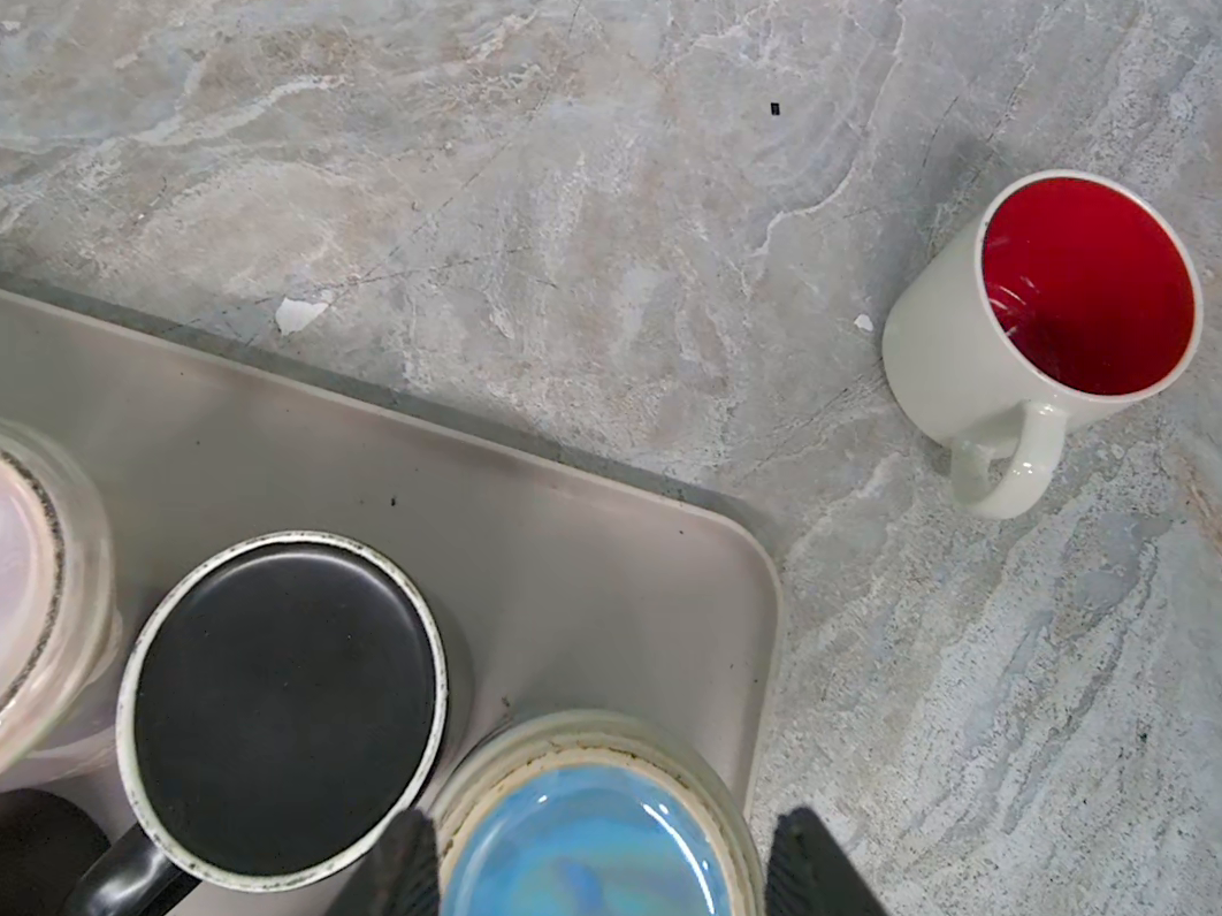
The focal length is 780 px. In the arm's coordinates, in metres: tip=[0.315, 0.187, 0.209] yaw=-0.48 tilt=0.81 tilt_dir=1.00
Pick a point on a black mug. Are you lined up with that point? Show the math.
Black mug: pixel (281, 710)
Spot straight below the gripper: (553, 785)
Error right in the picture ≈ -0.069 m
Error up in the picture ≈ 0.015 m
Picture right, in the arm's axes = (cos(yaw), sin(yaw)) = (cos(-0.48), sin(-0.48)) = (0.887, -0.462)
Picture up, in the arm's axes = (-sin(yaw), cos(yaw)) = (0.462, 0.887)
Move = error right · picture right + error up · picture up = -0.069 · (0.887, -0.462) + 0.015 · (0.462, 0.887) = (-0.054, 0.045) m
New position = tip + move = (0.315, 0.187) + (-0.054, 0.045) = (0.261, 0.232) m
Distance to move = √((-0.054)² + 0.045²) = 0.070 m
Lined up (within 0.02 m)? 0.070 ≥ 0.02, so no
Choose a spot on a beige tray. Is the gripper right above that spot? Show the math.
Beige tray: pixel (603, 595)
Spot straight below the gripper: (553, 785)
Error right in the picture ≈ 0.024 m
Error up in the picture ≈ 0.055 m
Picture right, in the arm's axes = (cos(yaw), sin(yaw)) = (cos(-0.48), sin(-0.48)) = (0.887, -0.462)
Picture up, in the arm's axes = (-sin(yaw), cos(yaw)) = (0.462, 0.887)
Move = error right · picture right + error up · picture up = 0.024 · (0.887, -0.462) + 0.055 · (0.462, 0.887) = (0.047, 0.038) m
New position = tip + move = (0.315, 0.187) + (0.047, 0.038) = (0.362, 0.225) m
Distance to move = √(0.047² + 0.038²) = 0.060 m
Lined up (within 0.02 m)? 0.060 ≥ 0.02, so no
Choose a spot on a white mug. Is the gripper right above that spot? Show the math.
White mug: pixel (1047, 321)
Spot straight below the gripper: (553, 785)
Error right in the picture ≈ 0.213 m
Error up in the picture ≈ 0.164 m
Picture right, in the arm's axes = (cos(yaw), sin(yaw)) = (cos(-0.48), sin(-0.48)) = (0.887, -0.462)
Picture up, in the arm's axes = (-sin(yaw), cos(yaw)) = (0.462, 0.887)
Move = error right · picture right + error up · picture up = 0.213 · (0.887, -0.462) + 0.164 · (0.462, 0.887) = (0.265, 0.047) m
New position = tip + move = (0.315, 0.187) + (0.265, 0.047) = (0.580, 0.234) m
Distance to move = √(0.265² + 0.047²) = 0.269 m
Lined up (within 0.02 m)? 0.269 ≥ 0.02, so no
